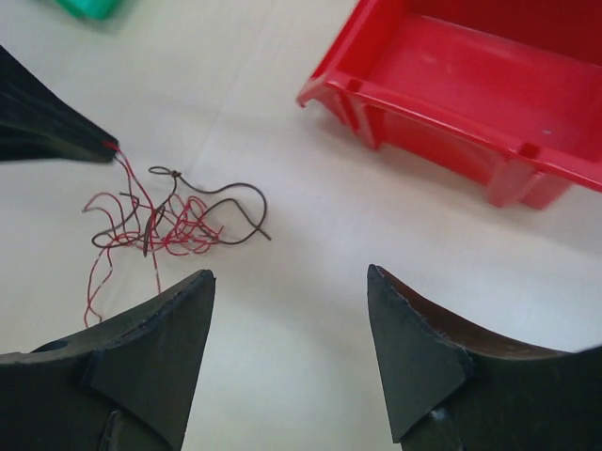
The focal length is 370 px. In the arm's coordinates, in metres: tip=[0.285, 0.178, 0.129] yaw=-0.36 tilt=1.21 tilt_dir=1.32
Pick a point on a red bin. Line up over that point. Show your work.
Red bin: pixel (423, 113)
Where the gripper would land: (343, 304)
Offset right in the image ≈ 0.060 m
Offset up in the image ≈ 0.079 m
Image right, in the arm's axes = (cos(yaw), sin(yaw)) = (cos(-0.36), sin(-0.36)) = (0.936, -0.352)
Image up, in the arm's axes = (-sin(yaw), cos(yaw)) = (0.352, 0.936)
Move = offset right × image right + offset up × image up = 0.060 × (0.936, -0.352) + 0.079 × (0.352, 0.936) = (0.084, 0.053) m
Target = tip + move = (0.285, 0.178) + (0.084, 0.053) = (0.369, 0.231) m
Distance to move = √(0.084² + 0.053²) = 0.099 m
Lined up before moving (within 0.02 m)? 0.099 ≥ 0.02, so no
